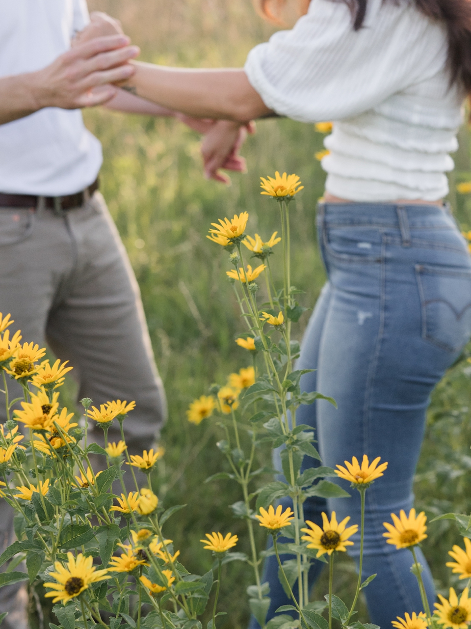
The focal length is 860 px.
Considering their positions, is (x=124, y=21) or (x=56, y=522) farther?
(x=124, y=21)

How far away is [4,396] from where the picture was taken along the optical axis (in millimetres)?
2208

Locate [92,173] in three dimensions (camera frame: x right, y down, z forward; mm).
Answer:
(-380, -375, 2295)

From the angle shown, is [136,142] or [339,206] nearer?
[339,206]

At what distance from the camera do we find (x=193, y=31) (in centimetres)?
650

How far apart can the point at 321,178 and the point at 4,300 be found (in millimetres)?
2733

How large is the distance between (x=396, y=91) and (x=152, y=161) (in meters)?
2.99

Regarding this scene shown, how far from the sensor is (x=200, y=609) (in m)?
1.17

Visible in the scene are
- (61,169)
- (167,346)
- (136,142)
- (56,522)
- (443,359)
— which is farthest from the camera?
(136,142)

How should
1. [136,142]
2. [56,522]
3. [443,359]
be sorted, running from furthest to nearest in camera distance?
[136,142] → [443,359] → [56,522]

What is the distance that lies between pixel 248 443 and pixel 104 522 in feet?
5.56

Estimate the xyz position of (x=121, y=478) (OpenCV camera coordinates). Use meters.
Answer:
(-0.15, 0.22, 1.16)

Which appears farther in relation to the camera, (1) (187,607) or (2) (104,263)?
(2) (104,263)

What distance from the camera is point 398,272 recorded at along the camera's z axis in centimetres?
167

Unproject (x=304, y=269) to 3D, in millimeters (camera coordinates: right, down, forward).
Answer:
(286, -188, 3539)

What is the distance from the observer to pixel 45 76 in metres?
1.84

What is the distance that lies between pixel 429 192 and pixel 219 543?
903mm

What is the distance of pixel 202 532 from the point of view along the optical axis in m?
2.48

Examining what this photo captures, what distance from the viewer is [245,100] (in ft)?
5.70

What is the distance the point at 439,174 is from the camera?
1.78 metres

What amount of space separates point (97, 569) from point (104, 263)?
50.9 inches

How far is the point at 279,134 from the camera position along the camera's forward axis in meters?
4.74

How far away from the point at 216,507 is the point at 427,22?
1547 mm
